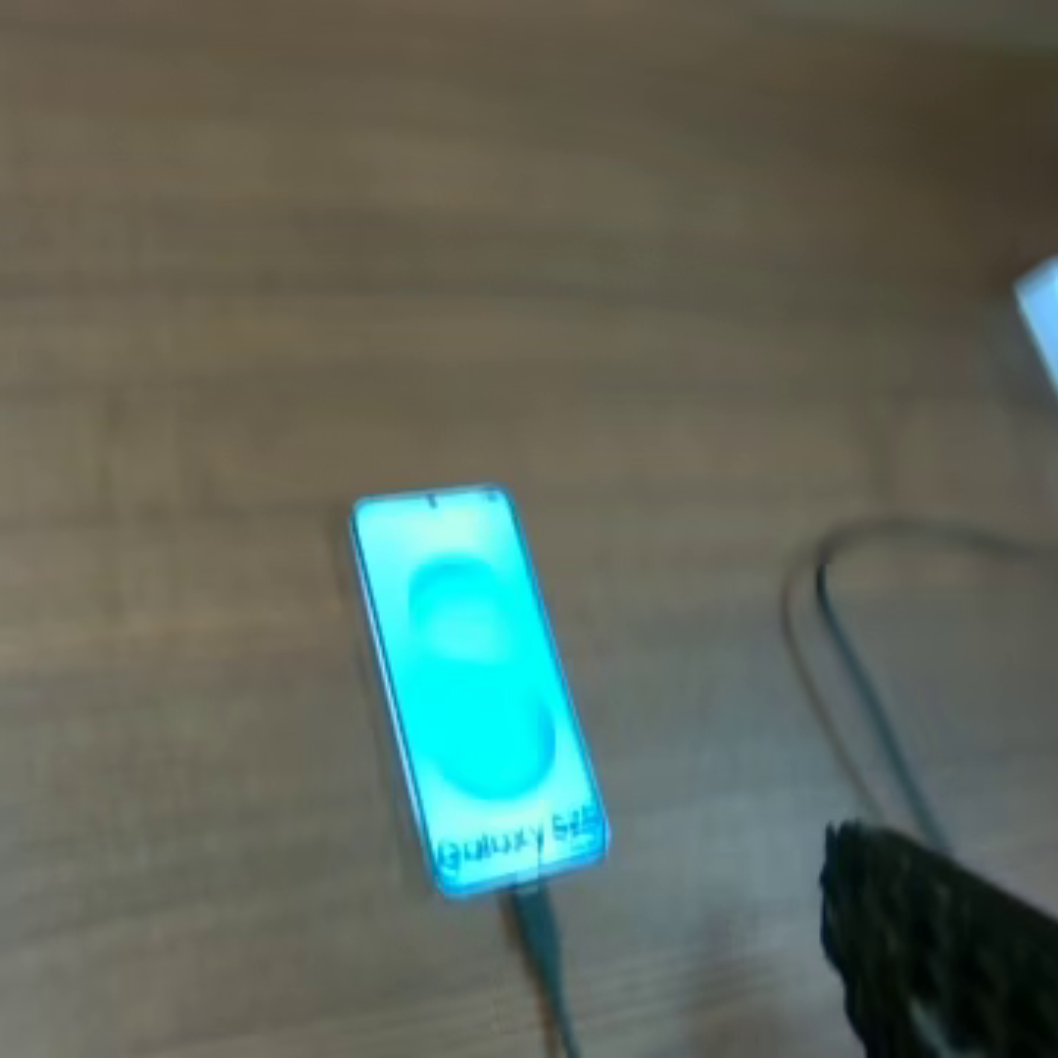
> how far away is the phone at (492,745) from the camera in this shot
Somewhere near 0.348 m.
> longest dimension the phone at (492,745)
It's 0.149 m long.
